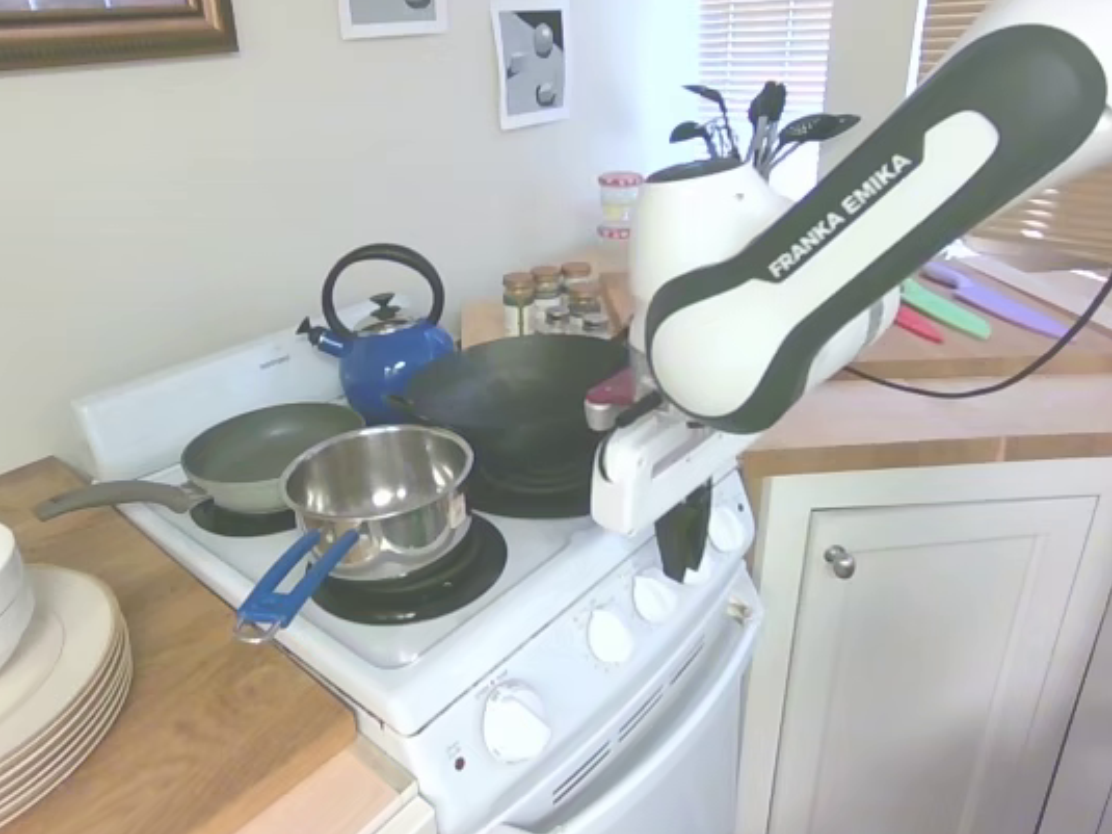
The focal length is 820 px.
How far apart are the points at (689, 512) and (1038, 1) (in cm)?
42.9
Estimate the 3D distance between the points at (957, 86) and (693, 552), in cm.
44.9
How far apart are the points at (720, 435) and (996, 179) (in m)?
0.335
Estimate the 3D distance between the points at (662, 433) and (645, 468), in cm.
2.8
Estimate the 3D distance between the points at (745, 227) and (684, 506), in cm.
24.0
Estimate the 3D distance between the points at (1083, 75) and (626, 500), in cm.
36.0
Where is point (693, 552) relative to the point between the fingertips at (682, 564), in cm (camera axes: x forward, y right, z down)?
-1.0, 0.6, -1.3
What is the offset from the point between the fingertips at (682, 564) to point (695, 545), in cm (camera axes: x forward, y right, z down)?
-1.4, 0.7, -1.9
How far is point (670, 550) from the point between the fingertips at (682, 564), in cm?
2.7
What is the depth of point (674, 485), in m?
0.623
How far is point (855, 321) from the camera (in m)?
0.475
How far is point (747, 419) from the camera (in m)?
0.458
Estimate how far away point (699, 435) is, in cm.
63.4
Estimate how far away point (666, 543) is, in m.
0.691
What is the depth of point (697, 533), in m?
0.686
